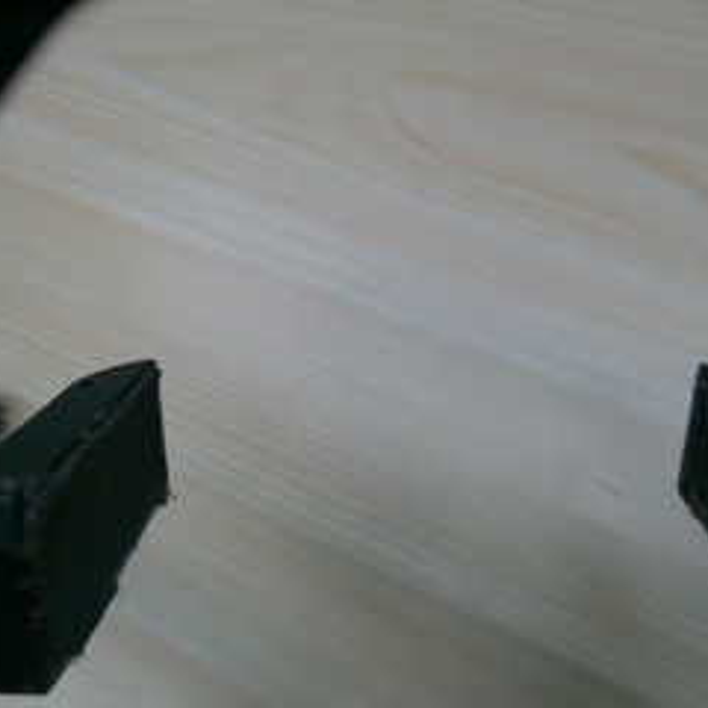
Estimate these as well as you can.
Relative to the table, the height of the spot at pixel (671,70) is 0.00 m.
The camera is 0.13 m above the table.
